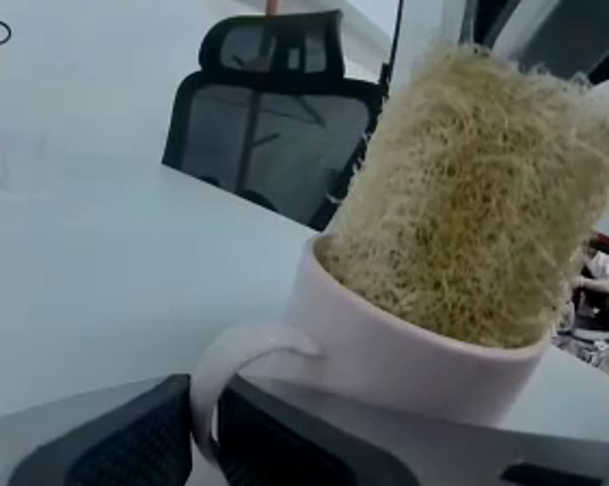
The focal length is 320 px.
Prompt: Along the viewing direction, how far away is the point at 3,340? In centimetres, please.
Response: around 12.5cm

Prompt: Distance of the point at 264,1 from the lens? In centimetres, please.
Response: around 104.8cm

Prompt: Could you estimate how far the point at 165,303 is from the camera? In centimetres, please.
Response: around 21.6cm

Prompt: Find the depth of the point at 37,383. In centimetres, please.
Response: around 11.5cm

